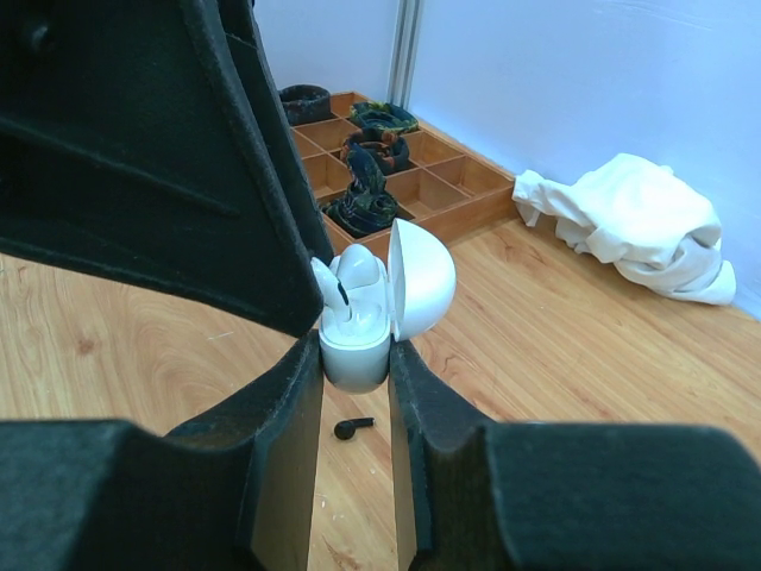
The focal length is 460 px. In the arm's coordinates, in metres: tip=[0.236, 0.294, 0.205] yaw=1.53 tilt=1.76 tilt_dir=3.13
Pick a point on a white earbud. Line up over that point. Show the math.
White earbud: pixel (358, 270)
Where the gripper would land: (356, 343)
Error right in the image ≈ -0.002 m
Error up in the image ≈ 0.010 m
Image right, in the arm's axes = (cos(yaw), sin(yaw)) = (cos(1.53), sin(1.53)) = (0.041, 0.999)
Image up, in the arm's axes = (-sin(yaw), cos(yaw)) = (-0.999, 0.041)
Move = error right * image right + error up * image up = -0.002 * (0.041, 0.999) + 0.010 * (-0.999, 0.041) = (-0.010, -0.002) m
Target = tip + move = (0.236, 0.294) + (-0.010, -0.002) = (0.226, 0.292) m
Length of the move = sqrt((-0.010)^2 + (-0.002)^2) = 0.010 m
Lined up before the move (within 0.02 m)? 0.010 < 0.02, so yes
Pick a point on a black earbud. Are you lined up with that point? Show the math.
Black earbud: pixel (345, 428)
Where the gripper would land: (356, 343)
Error right in the image ≈ 0.007 m, after correcting for the viewing angle (in raw pixels, the point is left of the landing spot)
Error up in the image ≈ 0.090 m, after correcting for the viewing angle (in raw pixels, the point is below the landing spot)
Image right, in the arm's axes = (cos(yaw), sin(yaw)) = (cos(1.53), sin(1.53)) = (0.041, 0.999)
Image up, in the arm's axes = (-sin(yaw), cos(yaw)) = (-0.999, 0.041)
Move = error right * image right + error up * image up = 0.007 * (0.041, 0.999) + 0.090 * (-0.999, 0.041) = (-0.090, 0.011) m
Target = tip + move = (0.236, 0.294) + (-0.090, 0.011) = (0.146, 0.305) m
Length of the move = sqrt((-0.090)^2 + 0.011^2) = 0.091 m
Lined up (within 0.02 m)? 0.091 >= 0.02, so no
